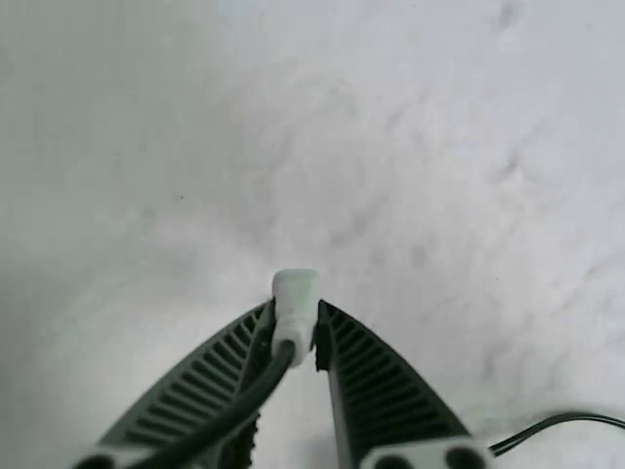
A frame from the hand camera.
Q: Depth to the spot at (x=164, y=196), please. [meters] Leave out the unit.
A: 0.156
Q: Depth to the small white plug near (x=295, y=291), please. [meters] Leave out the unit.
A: 0.126
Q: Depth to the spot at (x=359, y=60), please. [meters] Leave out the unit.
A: 0.174
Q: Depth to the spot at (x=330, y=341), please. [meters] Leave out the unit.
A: 0.114
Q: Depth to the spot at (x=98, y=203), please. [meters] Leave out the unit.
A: 0.151
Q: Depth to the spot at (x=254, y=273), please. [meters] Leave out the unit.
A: 0.163
